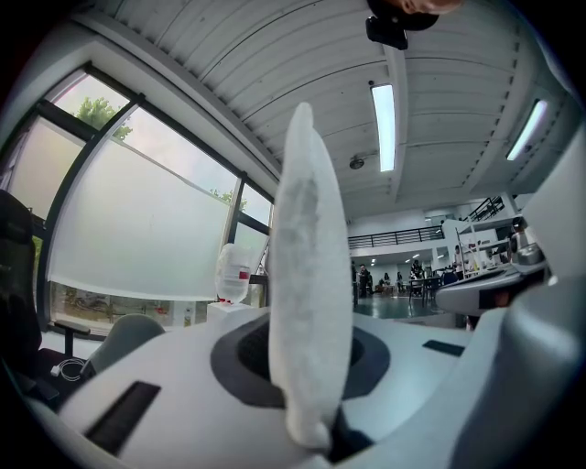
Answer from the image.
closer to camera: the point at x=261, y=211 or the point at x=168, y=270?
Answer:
From the camera's viewpoint, the closer of the point at x=261, y=211 and the point at x=168, y=270 is the point at x=168, y=270.
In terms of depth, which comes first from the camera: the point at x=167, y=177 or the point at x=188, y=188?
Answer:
For the point at x=167, y=177 versus the point at x=188, y=188, closer to the camera is the point at x=167, y=177.
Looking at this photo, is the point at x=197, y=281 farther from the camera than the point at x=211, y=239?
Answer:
No.
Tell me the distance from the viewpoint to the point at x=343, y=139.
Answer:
From the lens, the point at x=343, y=139 is about 1.62m away.
